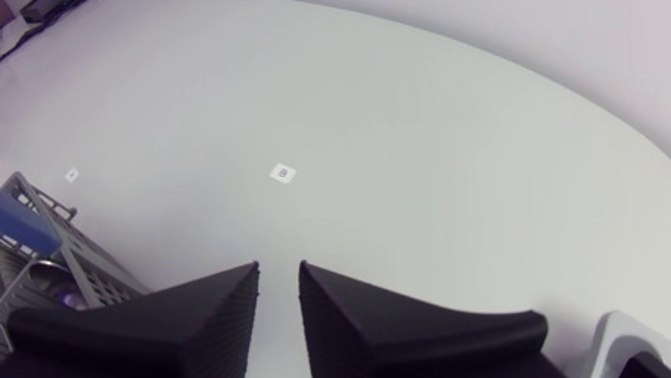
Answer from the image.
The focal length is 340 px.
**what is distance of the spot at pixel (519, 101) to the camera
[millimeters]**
309 mm

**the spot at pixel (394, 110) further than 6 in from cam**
yes

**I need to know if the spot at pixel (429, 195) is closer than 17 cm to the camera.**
no

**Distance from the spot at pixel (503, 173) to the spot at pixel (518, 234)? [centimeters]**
5.6 cm

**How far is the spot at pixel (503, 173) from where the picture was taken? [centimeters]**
26.3 cm

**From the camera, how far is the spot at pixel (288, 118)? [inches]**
11.8 in

